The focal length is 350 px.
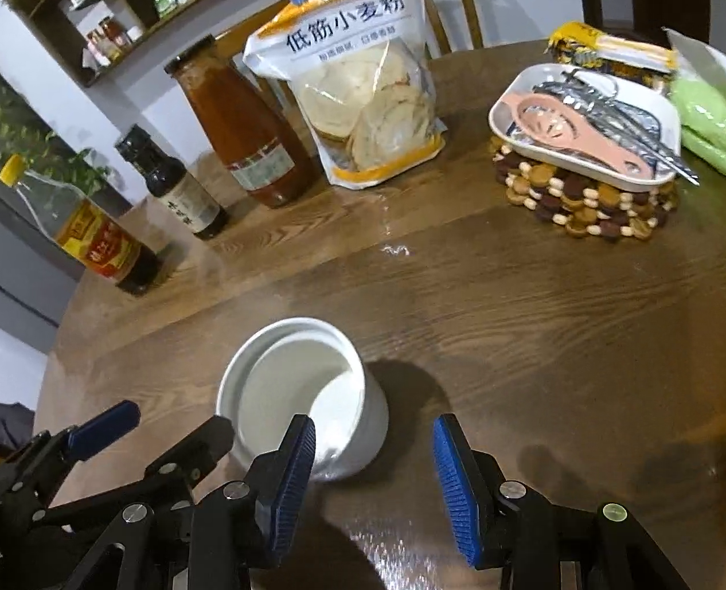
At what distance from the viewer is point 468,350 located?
20.5cm

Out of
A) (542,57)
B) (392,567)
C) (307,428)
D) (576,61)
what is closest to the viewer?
(307,428)

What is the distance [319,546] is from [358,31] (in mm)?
350

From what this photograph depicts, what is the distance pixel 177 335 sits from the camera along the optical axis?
316 mm

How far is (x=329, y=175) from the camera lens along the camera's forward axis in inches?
12.68

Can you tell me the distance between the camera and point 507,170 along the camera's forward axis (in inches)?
9.65

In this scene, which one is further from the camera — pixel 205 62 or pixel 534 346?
pixel 205 62

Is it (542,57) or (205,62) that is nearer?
(205,62)

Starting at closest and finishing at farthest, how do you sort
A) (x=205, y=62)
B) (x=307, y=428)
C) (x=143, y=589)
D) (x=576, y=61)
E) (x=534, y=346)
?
(x=143, y=589)
(x=307, y=428)
(x=534, y=346)
(x=205, y=62)
(x=576, y=61)

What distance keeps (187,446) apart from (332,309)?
0.151 metres

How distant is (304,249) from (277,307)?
5.7 cm

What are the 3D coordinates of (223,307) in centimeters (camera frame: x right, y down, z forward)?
(-12.8, 0.9, 30.7)

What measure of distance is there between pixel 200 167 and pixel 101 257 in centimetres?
24.7

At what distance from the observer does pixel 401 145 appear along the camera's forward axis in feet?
0.906

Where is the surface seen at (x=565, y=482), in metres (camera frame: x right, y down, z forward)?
(0.107, 0.096, 0.144)

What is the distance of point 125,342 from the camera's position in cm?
35.4

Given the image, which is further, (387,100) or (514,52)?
(514,52)

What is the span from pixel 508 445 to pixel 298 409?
0.126 m

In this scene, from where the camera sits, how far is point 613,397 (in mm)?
156

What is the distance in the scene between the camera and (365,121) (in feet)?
0.830

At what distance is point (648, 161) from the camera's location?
18.0 cm

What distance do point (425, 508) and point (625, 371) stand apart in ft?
0.462

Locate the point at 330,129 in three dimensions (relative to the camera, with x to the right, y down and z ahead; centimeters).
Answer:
(-2.7, -13.2, 26.0)
